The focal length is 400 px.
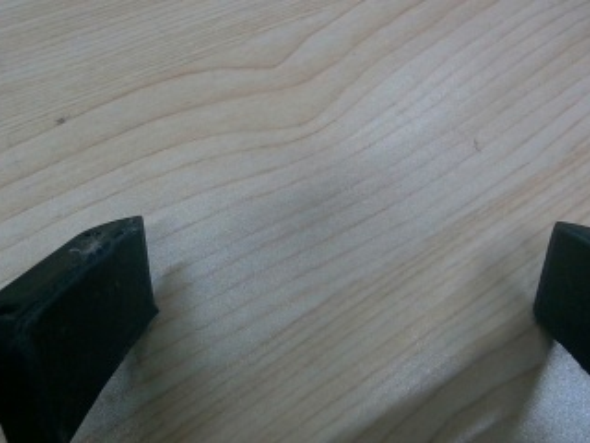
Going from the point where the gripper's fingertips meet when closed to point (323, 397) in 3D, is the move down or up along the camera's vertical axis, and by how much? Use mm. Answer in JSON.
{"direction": "down", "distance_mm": 32}

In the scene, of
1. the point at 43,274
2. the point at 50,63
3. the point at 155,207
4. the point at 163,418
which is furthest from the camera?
the point at 50,63

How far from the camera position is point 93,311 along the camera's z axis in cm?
6.8

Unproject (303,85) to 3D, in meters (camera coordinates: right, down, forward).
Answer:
(0.003, -0.043, 0.127)

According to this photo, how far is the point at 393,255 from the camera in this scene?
0.103 m

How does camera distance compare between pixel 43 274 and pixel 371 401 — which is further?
pixel 371 401

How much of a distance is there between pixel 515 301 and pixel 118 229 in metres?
0.092

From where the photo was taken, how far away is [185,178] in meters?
0.113

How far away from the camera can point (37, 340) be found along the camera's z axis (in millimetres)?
57

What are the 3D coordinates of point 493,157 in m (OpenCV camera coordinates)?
(0.058, -0.018, 0.114)

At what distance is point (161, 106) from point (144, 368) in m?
0.076

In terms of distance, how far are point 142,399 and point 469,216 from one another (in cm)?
9.2

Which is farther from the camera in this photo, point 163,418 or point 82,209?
point 82,209

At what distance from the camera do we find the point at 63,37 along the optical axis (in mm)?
137

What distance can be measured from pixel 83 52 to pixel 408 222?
11.8 centimetres

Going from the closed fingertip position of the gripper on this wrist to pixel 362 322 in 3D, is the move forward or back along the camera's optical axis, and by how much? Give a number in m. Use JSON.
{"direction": "back", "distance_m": 0.017}

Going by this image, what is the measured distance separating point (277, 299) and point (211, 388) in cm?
2.5

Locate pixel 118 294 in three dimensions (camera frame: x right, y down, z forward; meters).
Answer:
(-0.032, 0.013, 0.074)

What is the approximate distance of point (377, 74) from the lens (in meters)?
0.128

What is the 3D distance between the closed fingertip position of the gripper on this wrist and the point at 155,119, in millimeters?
67

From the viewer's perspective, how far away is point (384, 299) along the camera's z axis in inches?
3.85

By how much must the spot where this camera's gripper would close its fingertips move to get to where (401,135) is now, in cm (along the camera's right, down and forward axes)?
(1.9, -3.3, 0.5)

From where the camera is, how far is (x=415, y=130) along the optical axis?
0.119 m

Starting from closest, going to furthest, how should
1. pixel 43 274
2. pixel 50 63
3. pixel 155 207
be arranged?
pixel 43 274 < pixel 155 207 < pixel 50 63

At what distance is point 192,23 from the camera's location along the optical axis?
139mm
